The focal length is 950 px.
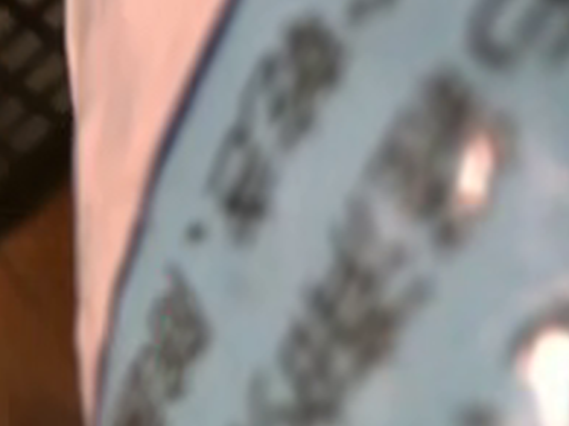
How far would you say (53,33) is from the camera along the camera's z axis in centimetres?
55.7

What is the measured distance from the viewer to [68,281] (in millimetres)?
577

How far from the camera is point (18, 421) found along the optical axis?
1.762 feet

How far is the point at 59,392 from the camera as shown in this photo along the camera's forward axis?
529 mm

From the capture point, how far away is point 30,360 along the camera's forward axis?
0.56 meters

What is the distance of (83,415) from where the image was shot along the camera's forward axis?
0.51m
